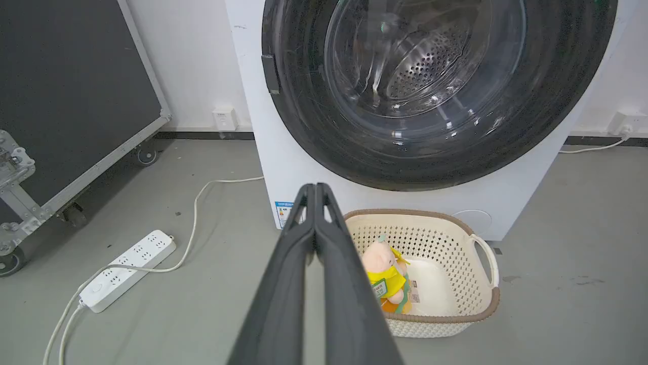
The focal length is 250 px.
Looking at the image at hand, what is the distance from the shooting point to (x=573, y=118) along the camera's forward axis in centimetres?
41.4

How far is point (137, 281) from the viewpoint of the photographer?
647mm

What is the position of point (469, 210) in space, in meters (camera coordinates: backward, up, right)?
(-0.577, -0.082, 0.347)

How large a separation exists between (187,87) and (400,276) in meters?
1.109

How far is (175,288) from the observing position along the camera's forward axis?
625mm

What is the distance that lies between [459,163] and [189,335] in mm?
671

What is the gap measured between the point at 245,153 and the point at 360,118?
74.7 cm

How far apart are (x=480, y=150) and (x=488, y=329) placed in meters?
0.384

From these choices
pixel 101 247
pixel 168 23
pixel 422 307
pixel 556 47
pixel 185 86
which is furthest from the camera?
pixel 185 86

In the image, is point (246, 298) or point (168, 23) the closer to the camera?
point (246, 298)

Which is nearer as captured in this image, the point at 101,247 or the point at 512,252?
the point at 512,252

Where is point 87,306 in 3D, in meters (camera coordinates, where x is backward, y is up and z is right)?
(-0.596, -0.332, -0.595)

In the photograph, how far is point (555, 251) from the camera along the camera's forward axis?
0.633 metres

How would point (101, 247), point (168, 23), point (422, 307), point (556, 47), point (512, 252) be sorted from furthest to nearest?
point (168, 23) > point (101, 247) > point (512, 252) > point (422, 307) > point (556, 47)

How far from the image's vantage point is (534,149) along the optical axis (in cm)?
46.1

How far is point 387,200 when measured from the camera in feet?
1.926

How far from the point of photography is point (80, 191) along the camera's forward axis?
753 millimetres

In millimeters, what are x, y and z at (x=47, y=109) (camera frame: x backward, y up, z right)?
(-639, 183, -755)

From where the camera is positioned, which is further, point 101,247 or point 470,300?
point 101,247

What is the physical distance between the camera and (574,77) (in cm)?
33.7

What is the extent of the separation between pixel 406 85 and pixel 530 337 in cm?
57.8

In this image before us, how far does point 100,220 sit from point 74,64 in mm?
511

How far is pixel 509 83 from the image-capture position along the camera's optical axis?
38.9 centimetres
